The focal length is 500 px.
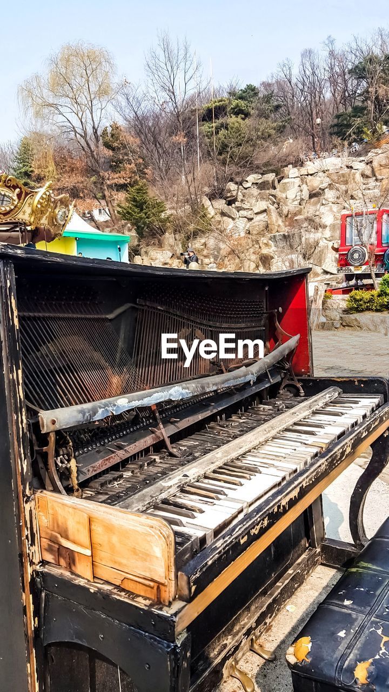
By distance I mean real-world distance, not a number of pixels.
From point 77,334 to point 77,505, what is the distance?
0.89m

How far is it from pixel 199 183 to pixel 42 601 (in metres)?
31.9

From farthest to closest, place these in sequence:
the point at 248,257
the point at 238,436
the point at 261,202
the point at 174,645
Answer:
1. the point at 261,202
2. the point at 248,257
3. the point at 238,436
4. the point at 174,645

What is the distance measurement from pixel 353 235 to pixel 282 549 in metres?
19.4

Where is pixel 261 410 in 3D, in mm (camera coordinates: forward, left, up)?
(3051, -407, -391)

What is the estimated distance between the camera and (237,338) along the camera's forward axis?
3.18 metres

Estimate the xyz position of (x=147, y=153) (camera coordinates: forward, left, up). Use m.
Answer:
(32.81, 3.07, 12.64)

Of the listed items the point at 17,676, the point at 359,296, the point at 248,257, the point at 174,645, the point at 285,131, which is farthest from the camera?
the point at 285,131

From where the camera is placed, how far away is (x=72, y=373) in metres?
1.96

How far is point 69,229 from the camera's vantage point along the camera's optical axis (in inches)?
658

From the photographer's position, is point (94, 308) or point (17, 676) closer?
point (17, 676)

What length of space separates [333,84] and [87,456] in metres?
51.7

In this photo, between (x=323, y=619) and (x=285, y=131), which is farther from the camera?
(x=285, y=131)

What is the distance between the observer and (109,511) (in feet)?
4.11

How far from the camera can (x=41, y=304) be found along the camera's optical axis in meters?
1.89

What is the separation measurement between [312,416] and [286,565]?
1.03 metres

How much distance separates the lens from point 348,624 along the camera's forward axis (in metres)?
1.74

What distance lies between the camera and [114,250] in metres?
20.3

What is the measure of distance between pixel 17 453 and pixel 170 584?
1.76 feet

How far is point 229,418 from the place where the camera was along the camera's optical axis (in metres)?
2.89

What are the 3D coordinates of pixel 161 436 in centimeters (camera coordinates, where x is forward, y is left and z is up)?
(220, 15, -40)

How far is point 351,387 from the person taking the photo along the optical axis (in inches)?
127

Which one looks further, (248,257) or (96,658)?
(248,257)
